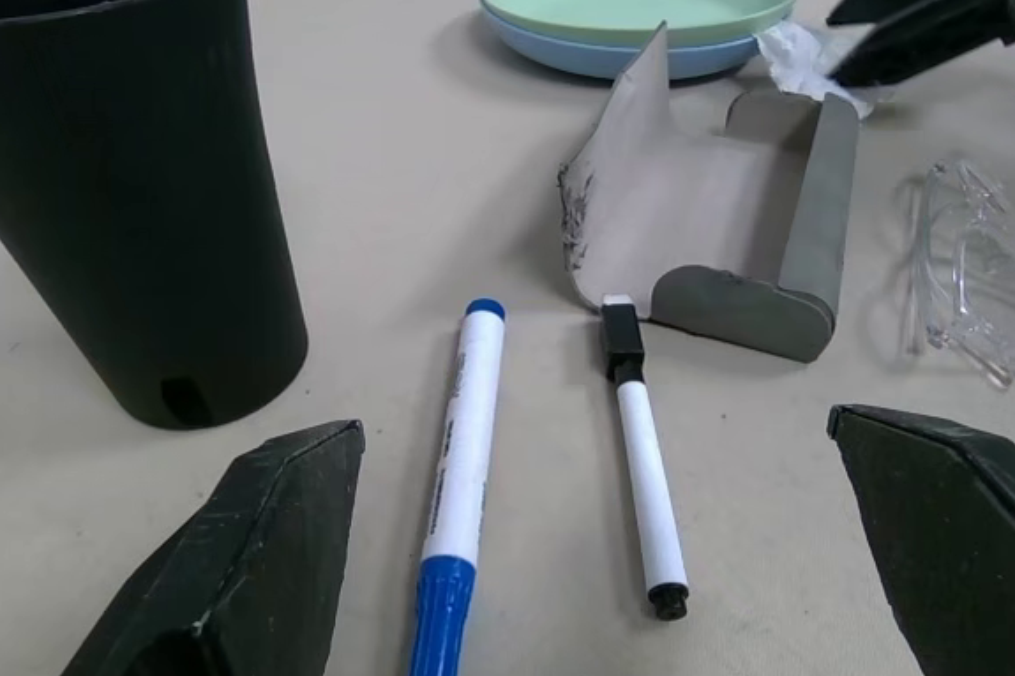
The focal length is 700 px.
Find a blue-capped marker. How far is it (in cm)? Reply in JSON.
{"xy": [447, 576], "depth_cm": 13.6}
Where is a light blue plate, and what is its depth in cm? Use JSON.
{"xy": [592, 60], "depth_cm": 33.0}
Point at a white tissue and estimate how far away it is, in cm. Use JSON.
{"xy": [800, 55], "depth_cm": 32.6}
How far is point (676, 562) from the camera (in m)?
0.141
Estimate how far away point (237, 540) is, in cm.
6.5
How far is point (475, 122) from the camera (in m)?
0.315
